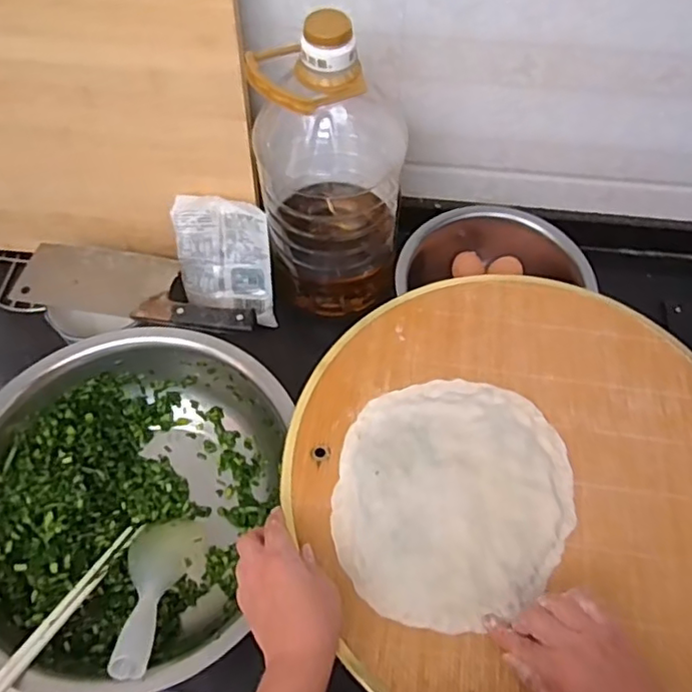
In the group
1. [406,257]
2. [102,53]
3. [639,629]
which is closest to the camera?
[639,629]

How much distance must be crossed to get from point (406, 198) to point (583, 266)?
9.67 inches

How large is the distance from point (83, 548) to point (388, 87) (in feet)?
1.92

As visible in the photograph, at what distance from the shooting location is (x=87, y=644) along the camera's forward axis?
566 mm

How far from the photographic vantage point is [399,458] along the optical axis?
57.1 cm

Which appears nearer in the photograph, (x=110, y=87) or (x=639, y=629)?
(x=639, y=629)

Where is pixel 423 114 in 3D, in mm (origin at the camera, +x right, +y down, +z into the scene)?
(90, -269, 700)

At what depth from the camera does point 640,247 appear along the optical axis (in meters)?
0.85

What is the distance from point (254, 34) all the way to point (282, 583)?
0.55 metres

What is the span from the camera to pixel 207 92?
2.043ft

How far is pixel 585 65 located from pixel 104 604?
734mm

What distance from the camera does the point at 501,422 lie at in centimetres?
59.5

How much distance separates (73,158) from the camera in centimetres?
71.0

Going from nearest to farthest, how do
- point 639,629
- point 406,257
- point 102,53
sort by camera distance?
point 639,629, point 102,53, point 406,257

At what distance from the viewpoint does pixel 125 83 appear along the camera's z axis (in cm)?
63.5

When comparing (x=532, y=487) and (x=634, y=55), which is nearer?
(x=532, y=487)

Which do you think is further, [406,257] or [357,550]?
[406,257]

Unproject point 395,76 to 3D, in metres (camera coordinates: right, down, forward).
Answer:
(0.054, -0.296, 0.661)

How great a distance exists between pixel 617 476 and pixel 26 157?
738mm

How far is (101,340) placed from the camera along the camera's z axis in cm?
64.6

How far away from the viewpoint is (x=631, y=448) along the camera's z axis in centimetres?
59.0

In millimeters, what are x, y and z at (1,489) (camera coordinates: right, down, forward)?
(-353, 147, 626)

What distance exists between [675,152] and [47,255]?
756 millimetres
